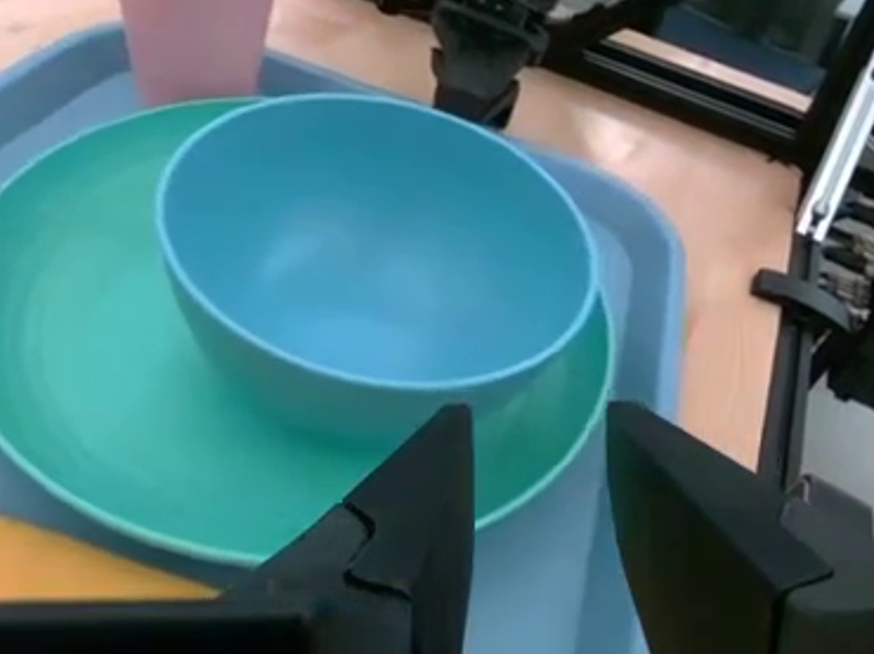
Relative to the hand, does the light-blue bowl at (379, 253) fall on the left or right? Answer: left
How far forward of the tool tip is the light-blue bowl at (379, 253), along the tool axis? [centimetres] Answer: ~25.3 centimeters
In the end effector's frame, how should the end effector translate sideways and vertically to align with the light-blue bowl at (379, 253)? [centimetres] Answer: 5.1 centimeters to the left and 5.1 centimeters down
